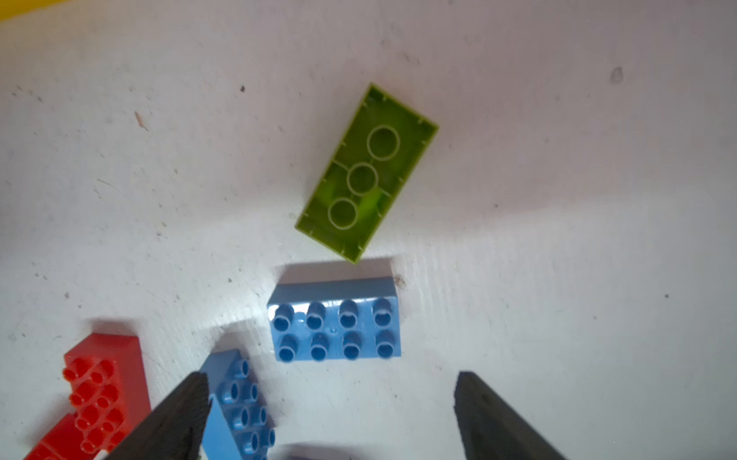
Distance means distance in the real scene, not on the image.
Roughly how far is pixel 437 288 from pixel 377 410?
0.082 metres

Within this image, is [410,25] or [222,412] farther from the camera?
[222,412]

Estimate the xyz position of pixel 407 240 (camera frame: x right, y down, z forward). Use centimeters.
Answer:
(1.9, 0.5, 15.8)

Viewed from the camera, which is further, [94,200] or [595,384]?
[595,384]

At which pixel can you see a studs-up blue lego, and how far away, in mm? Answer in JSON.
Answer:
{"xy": [334, 325], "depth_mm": 151}

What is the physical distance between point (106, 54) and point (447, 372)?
0.233 meters

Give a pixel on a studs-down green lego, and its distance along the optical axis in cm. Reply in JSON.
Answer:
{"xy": [364, 171], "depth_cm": 12.6}

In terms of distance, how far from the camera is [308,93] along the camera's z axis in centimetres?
13.5

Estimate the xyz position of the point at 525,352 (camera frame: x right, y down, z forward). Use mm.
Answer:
(82, 61, 177)

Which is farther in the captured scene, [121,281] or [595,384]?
[595,384]

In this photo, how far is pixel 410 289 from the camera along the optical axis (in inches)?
6.53

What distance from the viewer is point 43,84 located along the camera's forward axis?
4.98 inches

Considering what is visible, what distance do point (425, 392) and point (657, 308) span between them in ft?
0.399

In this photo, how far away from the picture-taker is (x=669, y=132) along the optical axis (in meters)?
0.146

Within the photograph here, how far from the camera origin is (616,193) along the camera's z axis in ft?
0.501

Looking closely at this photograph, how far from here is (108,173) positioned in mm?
140

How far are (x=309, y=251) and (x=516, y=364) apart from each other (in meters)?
0.127

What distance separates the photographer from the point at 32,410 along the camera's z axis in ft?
0.607

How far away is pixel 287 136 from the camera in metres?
0.140
